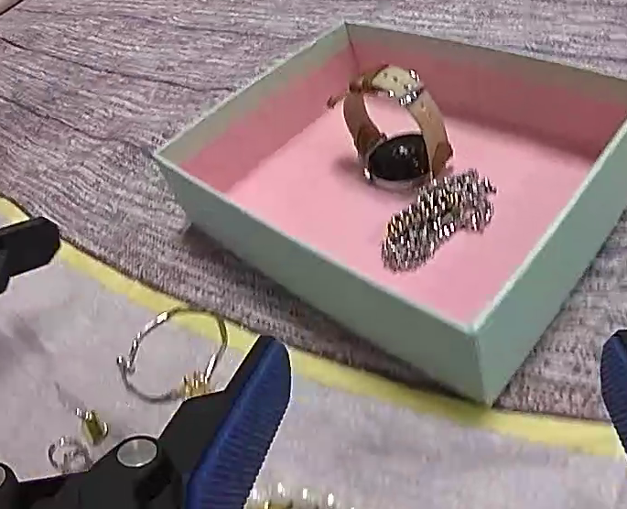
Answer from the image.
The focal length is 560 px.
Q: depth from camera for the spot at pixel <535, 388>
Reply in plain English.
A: I'd estimate 0.182 m.
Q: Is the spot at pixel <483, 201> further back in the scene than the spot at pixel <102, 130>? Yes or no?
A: no
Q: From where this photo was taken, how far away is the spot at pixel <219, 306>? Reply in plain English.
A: Its depth is about 0.261 m.
